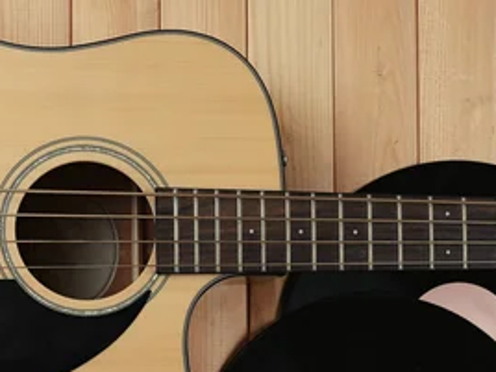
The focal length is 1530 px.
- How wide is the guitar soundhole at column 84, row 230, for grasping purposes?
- 101 mm.
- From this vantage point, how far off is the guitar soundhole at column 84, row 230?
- 1121 mm.
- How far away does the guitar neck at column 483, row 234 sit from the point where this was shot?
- 1150 mm.
